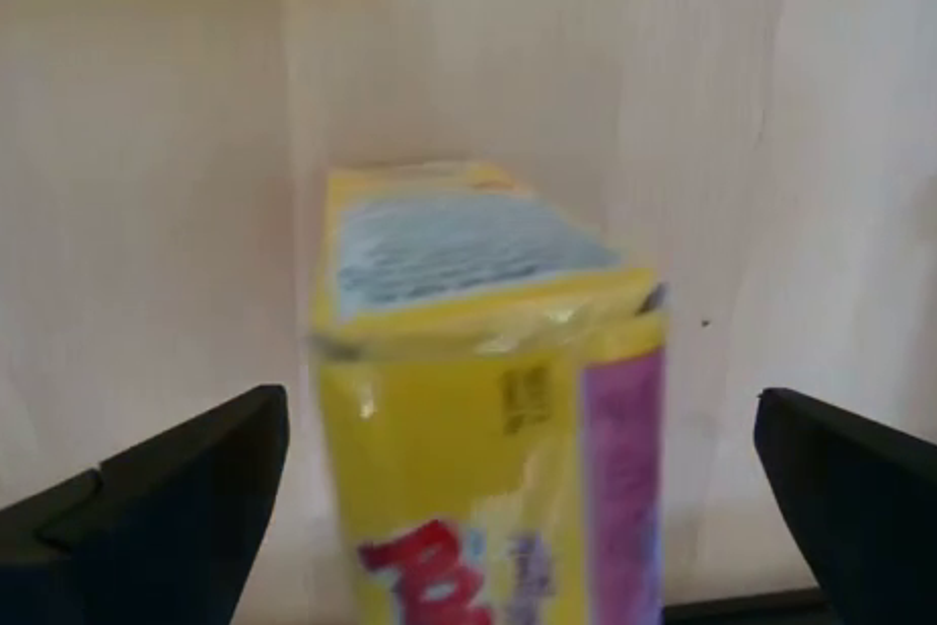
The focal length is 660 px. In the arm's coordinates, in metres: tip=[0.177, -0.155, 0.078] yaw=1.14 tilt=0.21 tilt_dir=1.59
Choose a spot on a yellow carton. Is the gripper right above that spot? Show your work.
Yellow carton: pixel (491, 319)
Where the gripper would land: (530, 416)
Error right in the image ≈ -0.013 m
Error up in the image ≈ 0.026 m
Image right, in the arm's axes = (cos(yaw), sin(yaw)) = (cos(1.14), sin(1.14)) = (0.418, 0.909)
Image up, in the arm's axes = (-sin(yaw), cos(yaw)) = (-0.909, 0.418)
Move = error right × image right + error up × image up = -0.013 × (0.418, 0.909) + 0.026 × (-0.909, 0.418) = (-0.029, -0.001) m
New position = tip + move = (0.177, -0.155) + (-0.029, -0.001) = (0.148, -0.156) m
Distance to move = √((-0.029)² + (-0.001)²) = 0.029 m
Lined up (within 0.02 m)? 0.029 ≥ 0.02, so no
